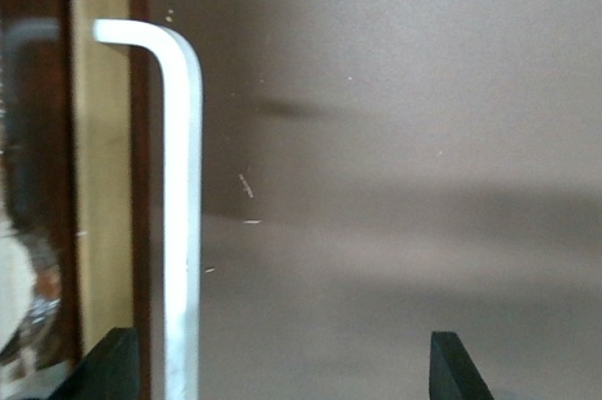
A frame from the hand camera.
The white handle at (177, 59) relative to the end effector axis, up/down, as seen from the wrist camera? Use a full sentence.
Measured in the wrist cam image, the white handle at (177, 59)'s vertical distance from the end effector's aim line is 9.2 centimeters up.

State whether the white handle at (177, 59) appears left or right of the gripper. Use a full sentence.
Horizontally, the white handle at (177, 59) is offset from the gripper to the left.

